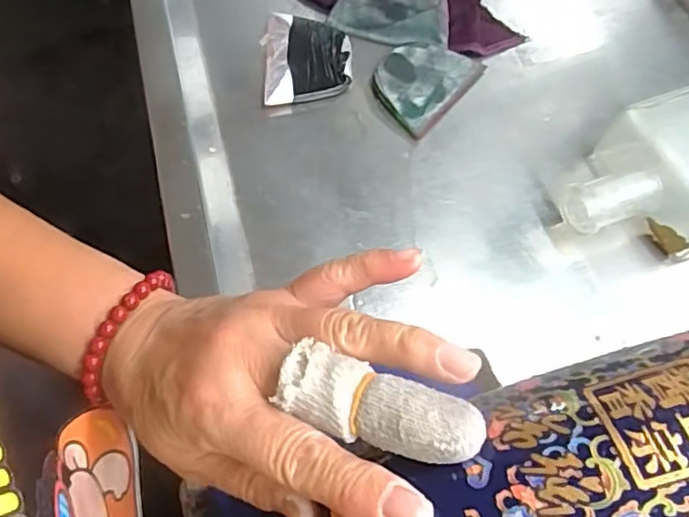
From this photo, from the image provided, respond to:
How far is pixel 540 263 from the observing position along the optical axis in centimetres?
38.2

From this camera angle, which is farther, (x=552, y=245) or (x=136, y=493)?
(x=552, y=245)

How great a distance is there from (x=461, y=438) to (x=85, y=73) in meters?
1.140

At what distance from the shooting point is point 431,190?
39.3 cm

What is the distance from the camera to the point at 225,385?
21.6 centimetres

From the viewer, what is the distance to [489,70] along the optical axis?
45.1 centimetres

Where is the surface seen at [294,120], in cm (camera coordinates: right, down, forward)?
(-3.4, -9.3, 41.1)

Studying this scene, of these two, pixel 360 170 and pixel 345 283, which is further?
pixel 360 170

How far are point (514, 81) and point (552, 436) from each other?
0.323 m

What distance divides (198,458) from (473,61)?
1.119 feet

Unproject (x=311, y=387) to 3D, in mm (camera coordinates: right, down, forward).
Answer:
(-11, 43, 209)

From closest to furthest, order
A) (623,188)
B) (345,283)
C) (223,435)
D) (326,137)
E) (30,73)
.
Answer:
(223,435) < (345,283) < (623,188) < (326,137) < (30,73)

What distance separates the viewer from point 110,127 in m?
1.122

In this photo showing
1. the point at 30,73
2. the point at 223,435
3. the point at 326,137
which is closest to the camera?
the point at 223,435

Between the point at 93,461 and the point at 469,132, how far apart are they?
30.1 centimetres

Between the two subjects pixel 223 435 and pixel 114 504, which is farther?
pixel 114 504

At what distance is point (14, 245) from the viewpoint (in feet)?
0.904

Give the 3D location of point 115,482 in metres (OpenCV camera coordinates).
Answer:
(-0.111, 0.108, 0.297)

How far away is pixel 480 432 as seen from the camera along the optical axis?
0.199 m

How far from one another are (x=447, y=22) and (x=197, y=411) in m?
0.349

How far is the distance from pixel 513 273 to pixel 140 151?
89.4cm

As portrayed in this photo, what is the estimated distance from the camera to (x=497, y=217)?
39.2cm

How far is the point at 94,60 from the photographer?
1.130 metres
